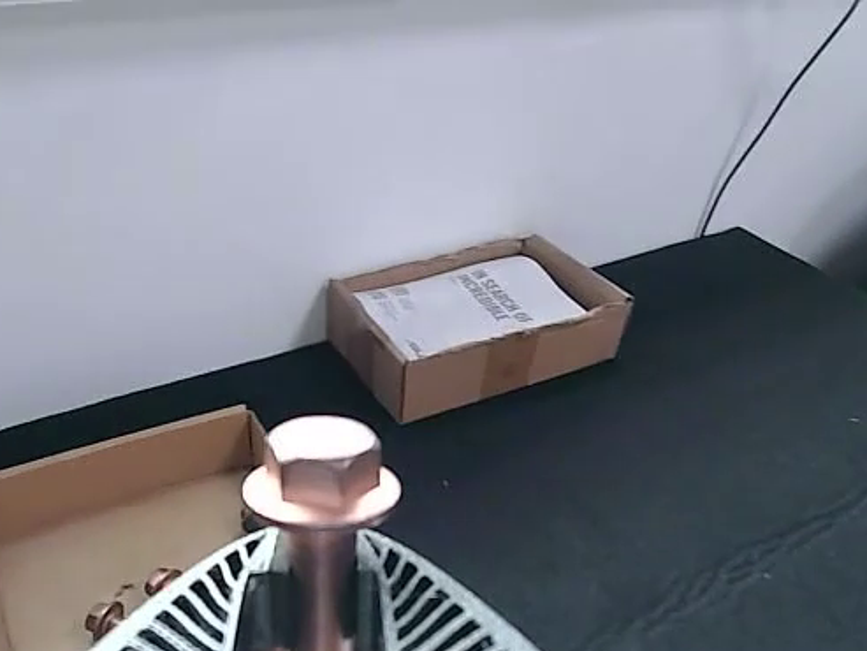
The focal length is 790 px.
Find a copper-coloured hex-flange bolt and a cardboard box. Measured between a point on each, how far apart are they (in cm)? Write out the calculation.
Copper-coloured hex-flange bolt: pixel (322, 484), depth ~ 11.4 cm
Cardboard box: pixel (421, 387), depth ~ 50.4 cm
Gap in the image plane ~ 4.1 cm
Depth gap = 50.4 - 11.4 = 39.0 cm
Straight-line distance = sqrt(gap in the image plane**2 + depth gap**2) = sqrt(4.1**2 + 39.0**2) = 39.2 cm
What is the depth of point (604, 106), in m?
0.600
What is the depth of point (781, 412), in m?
0.548
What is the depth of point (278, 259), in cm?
52.8
